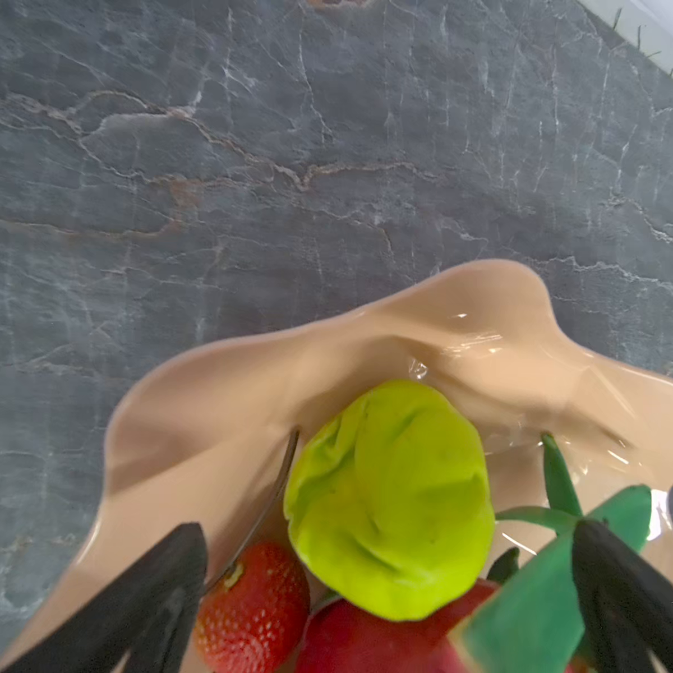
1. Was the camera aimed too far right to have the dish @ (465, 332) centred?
No
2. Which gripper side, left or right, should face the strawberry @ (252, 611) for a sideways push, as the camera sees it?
Left
